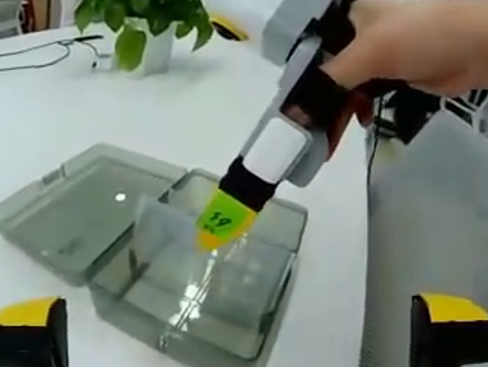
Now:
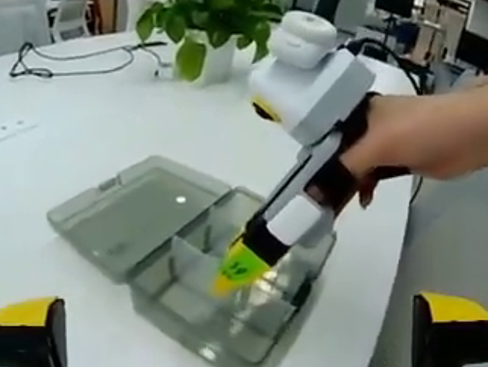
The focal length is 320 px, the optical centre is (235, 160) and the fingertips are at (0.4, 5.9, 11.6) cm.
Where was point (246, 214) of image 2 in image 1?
[207, 193]
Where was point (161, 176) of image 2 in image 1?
[108, 166]
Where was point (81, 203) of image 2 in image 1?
[23, 200]
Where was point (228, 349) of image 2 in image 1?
[212, 347]
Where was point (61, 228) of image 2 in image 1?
[4, 228]
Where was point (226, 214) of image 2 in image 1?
[186, 198]
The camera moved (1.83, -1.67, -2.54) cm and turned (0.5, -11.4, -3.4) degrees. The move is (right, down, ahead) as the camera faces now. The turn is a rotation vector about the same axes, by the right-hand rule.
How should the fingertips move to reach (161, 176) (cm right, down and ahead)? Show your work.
Match in image 1: (108, 166)
Lens distortion: too large to triangulate
Depth ≈ 36.6 cm
Right of the camera ≈ -8.7 cm
Down from the camera ≈ 1.9 cm
Offset = (right, down, depth) - fingertips = (-8.7, 1.9, 36.6) - (0.4, 5.9, 11.6) = (-9.1, -4.0, 25.0) cm
If I closed now, would that point be between the fingertips? no
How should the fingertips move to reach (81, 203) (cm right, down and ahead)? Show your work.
Match in image 1: (23, 200)
Lens distortion: too large to triangulate
Depth ≈ 29.5 cm
Right of the camera ≈ -15.6 cm
Down from the camera ≈ 4.4 cm
Offset = (right, down, depth) - fingertips = (-15.6, 4.4, 29.5) - (0.4, 5.9, 11.6) = (-16.0, -1.5, 17.9) cm
If I closed now, would that point be between the fingertips? no
